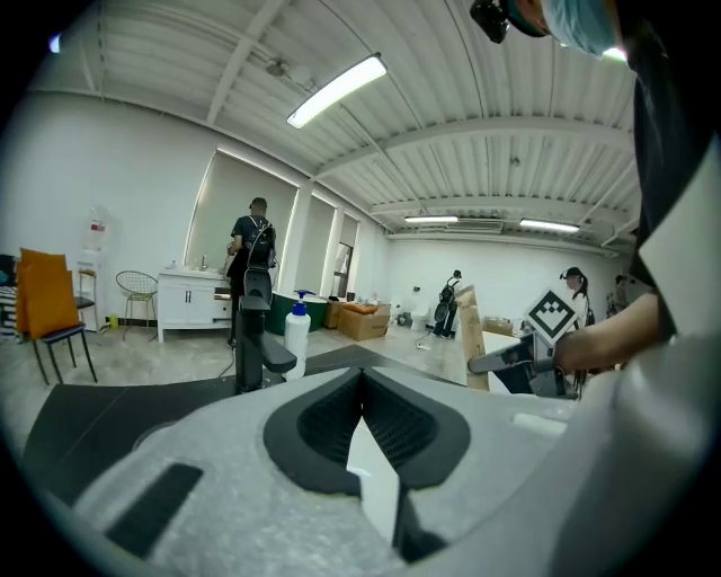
What's the depth of the bottle located at (296, 339) in this frame? In m, please. It may not be in the frame, in which case answer 'missing'.
0.34m
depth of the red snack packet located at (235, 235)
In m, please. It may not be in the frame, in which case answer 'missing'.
missing
What's the depth to point (353, 205)? In m, please.
4.08m
Any idea how far point (397, 291) is from point (439, 200)? In m, please.
2.79m
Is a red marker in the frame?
nope
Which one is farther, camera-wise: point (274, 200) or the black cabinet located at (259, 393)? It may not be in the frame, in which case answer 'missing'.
missing
